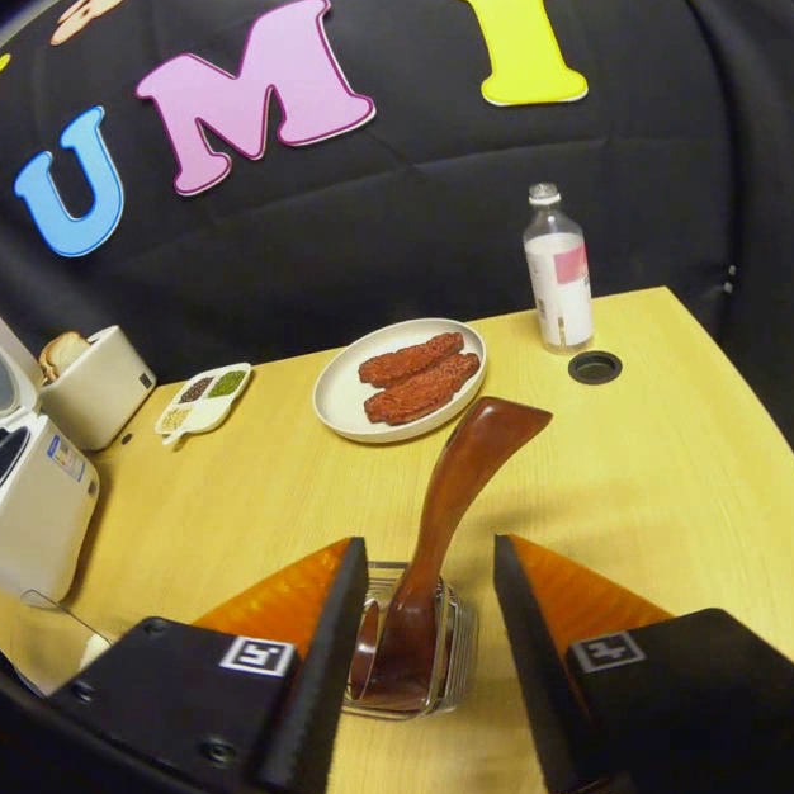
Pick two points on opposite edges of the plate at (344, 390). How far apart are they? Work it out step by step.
Actual size ≈ 20.6 cm
Edges: (316, 413), (485, 350)
Apparent size = √((485 − 316)² + (413 − 350)²) = 180 px
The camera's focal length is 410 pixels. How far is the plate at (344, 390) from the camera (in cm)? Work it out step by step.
Distance = focal length × actual size / apparent size = 410 × 20.6 / 180 = 46.9 cm
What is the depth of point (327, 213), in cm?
56.2
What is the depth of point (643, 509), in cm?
23.8
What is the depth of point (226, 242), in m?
0.589
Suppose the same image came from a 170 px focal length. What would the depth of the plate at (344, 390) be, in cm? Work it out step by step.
Distance = focal length × actual size / apparent size = 170 × 20.6 / 180 = 19.5 cm
